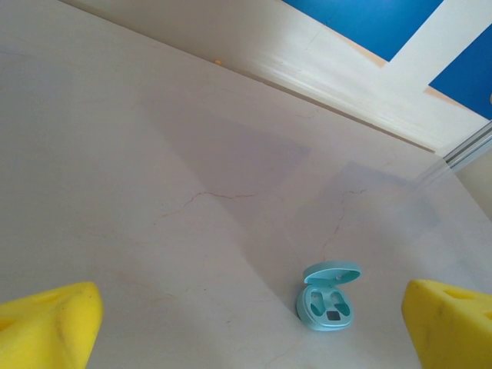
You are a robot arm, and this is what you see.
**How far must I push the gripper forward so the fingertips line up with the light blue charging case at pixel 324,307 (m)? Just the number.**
0.131

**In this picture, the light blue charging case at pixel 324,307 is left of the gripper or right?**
right

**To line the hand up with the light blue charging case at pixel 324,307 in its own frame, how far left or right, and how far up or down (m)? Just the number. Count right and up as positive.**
[0.069, -0.149]

